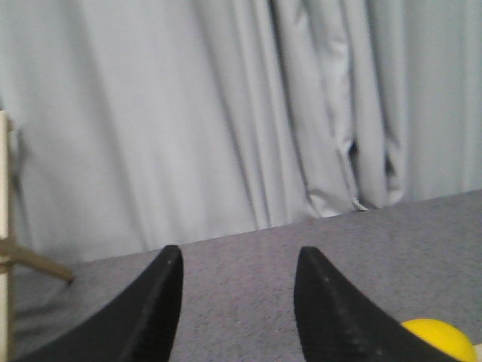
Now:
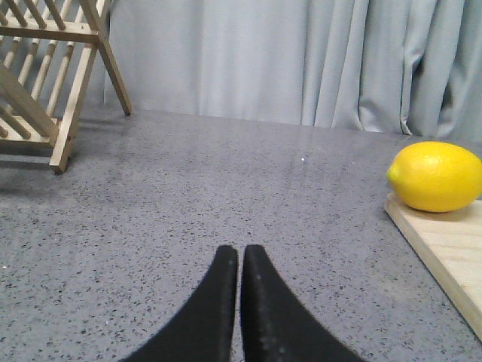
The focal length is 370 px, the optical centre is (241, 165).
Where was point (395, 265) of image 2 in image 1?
out of view
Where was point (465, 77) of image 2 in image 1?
[399, 147]
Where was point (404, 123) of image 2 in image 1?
[357, 202]
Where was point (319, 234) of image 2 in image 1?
out of view
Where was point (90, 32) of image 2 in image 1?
[0, 258]
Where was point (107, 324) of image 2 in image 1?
out of view
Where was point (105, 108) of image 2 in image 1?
[43, 279]
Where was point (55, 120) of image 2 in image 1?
out of view
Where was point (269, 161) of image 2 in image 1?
[237, 322]
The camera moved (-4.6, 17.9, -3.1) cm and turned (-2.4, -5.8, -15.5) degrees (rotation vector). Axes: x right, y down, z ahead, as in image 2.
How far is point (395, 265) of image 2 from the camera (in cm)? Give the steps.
Match in image 1: out of view, so can't triangulate
Depth by eye ≈ 29.6 cm
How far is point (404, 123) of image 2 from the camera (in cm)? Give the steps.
Match in image 1: (357, 202)
Lens distortion: small
With the camera's turn undone = (357, 202) rotated by (2.4, 5.8, 15.5) degrees = (386, 223)
Parallax in y = 223 - 123 = 100 px
Pixels from centre = 223 - 165 = 58 px
Depth = (focal length * move down - pixels from centre * move ahead) / parallax = (370 * 17.9 - 58 * (-3.1)) / 100 = (6623 - (-179.8)) / 100 = 6802.8 / 100 = 68.0 cm
